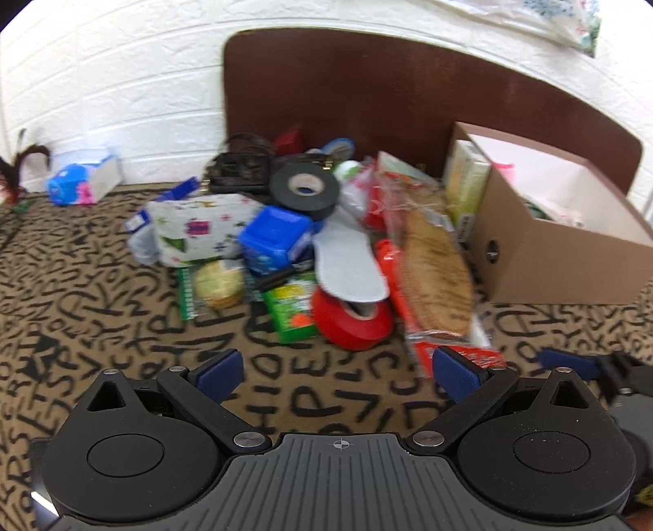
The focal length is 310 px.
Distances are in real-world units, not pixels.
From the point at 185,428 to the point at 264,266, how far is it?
0.23 metres

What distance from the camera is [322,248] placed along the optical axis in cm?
30.2

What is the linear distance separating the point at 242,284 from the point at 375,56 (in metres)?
0.36

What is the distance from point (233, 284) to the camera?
27.6 cm

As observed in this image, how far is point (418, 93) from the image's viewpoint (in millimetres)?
387

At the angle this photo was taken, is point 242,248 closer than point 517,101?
Yes

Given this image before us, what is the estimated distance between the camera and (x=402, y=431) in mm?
203

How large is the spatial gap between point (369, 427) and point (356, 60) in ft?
1.47

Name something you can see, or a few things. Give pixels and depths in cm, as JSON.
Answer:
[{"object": "box", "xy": [543, 261], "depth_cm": 25.9}]

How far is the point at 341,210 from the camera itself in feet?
1.17

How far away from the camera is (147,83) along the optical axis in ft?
1.17

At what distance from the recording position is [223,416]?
69 mm

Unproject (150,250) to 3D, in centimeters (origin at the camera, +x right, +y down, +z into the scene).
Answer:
(-20.7, -3.1, 28.8)

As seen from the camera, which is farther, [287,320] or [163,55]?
[163,55]

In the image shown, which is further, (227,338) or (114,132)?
(114,132)

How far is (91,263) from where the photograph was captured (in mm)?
296

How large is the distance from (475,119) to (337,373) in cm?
43.2

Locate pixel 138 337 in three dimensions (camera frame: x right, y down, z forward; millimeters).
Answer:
(-188, 55, 238)
